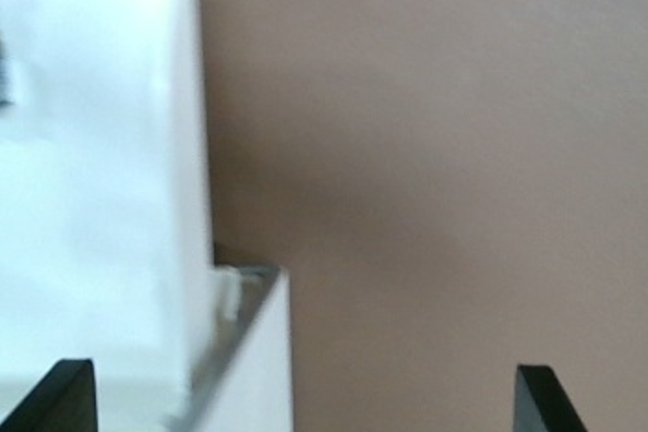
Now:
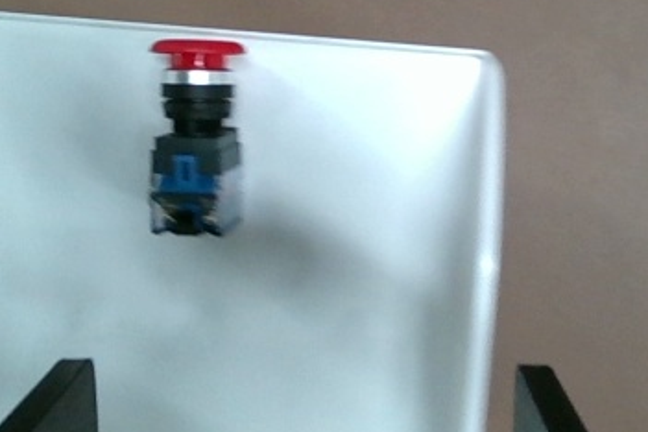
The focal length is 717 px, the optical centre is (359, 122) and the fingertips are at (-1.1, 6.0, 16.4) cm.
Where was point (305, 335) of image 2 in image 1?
[77, 190]
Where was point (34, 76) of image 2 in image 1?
out of view
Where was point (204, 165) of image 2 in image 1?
out of view
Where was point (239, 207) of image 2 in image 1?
[3, 92]
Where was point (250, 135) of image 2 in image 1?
[9, 34]
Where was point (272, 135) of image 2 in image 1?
[28, 32]
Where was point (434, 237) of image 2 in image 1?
[158, 95]
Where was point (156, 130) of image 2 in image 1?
out of view
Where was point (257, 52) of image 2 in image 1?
out of view
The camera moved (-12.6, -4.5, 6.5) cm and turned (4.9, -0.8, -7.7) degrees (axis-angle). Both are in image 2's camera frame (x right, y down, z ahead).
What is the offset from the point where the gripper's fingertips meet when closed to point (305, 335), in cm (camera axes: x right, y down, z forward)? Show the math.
In image 1: (77, 190)
Lens distortion: small
Corrected for the turn = (77, 190) rotated by (-4.9, 0.8, 7.7) degrees = (75, 214)
Disparity in x = 75 - 305 = -230 px
Pixels from centre = 75 - 359 = -284 px
Depth = (focal length * move right - pixels from centre * move ahead) / disparity = (717 * (-12.6) - (-284) * 6.5) / (-230) = (-9034.2 - (-1846)) / (-230) = -7188.2 / (-230) = 31.3 cm
Right of the camera = (x - centre x) * depth / focal length = (305 - 359) * 31.3 / 717 = -2.4 cm
Down from the camera = (y - centre y) * depth / focal length = (335 - 122) * 31.3 / 717 = 9.3 cm
From the fingertips = (right, down, depth) - fingertips = (-2.4, 9.3, 31.3) - (-1.1, 6.0, 16.4) = (-1.3, 3.3, 14.9) cm
Would closing now pinch that exact spot? no
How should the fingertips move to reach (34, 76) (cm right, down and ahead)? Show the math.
In image 1: out of view, so can't triangulate
Depth: about 32.1 cm
Right of the camera: about -14.7 cm
Down from the camera: about -2.1 cm
From the fingertips = (right, down, depth) - fingertips = (-14.7, -2.1, 32.1) - (-1.1, 6.0, 16.4) = (-13.6, -8.1, 15.7) cm
Would closing now pinch that exact spot? no
